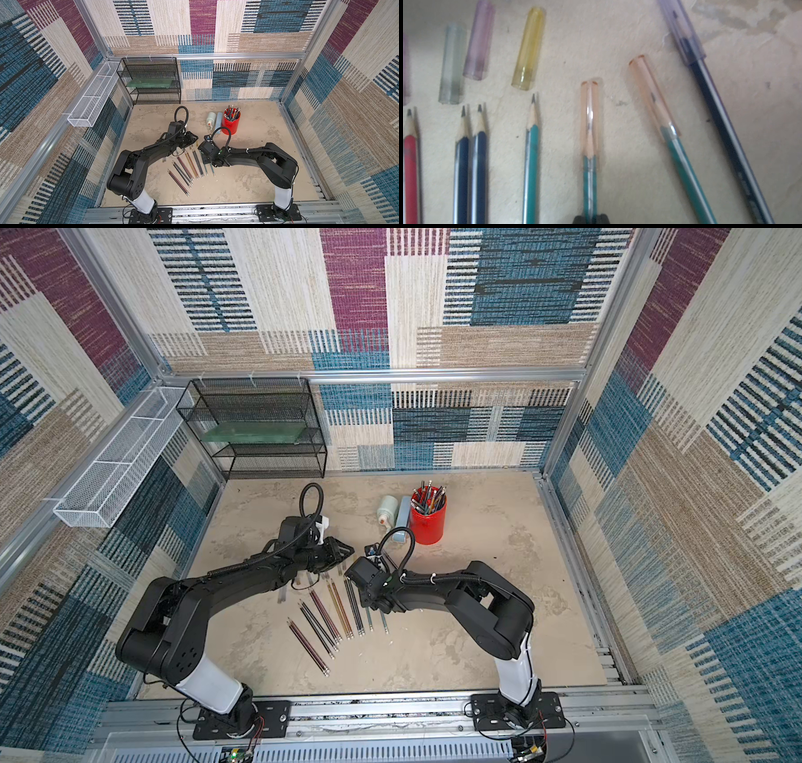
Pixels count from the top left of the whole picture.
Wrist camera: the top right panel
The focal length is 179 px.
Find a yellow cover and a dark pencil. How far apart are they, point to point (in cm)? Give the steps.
Yellow cover: at (528, 49), depth ≈ 10.8 cm
Dark pencil: at (730, 140), depth ≈ 9.5 cm
Gap across the image ≈ 12.2 cm
Depth gap = 10.8 − 9.5 = 1.3 cm
Total distance = √(gap across the image² + depth gap²) = √(12.2² + 1.3²) = 12.3 cm
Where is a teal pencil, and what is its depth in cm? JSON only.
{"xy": [589, 184], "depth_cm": 10.1}
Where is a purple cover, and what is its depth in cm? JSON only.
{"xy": [681, 21], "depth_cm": 10.3}
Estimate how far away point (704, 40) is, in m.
0.108
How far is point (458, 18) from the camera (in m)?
0.121
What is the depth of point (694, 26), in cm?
10.9
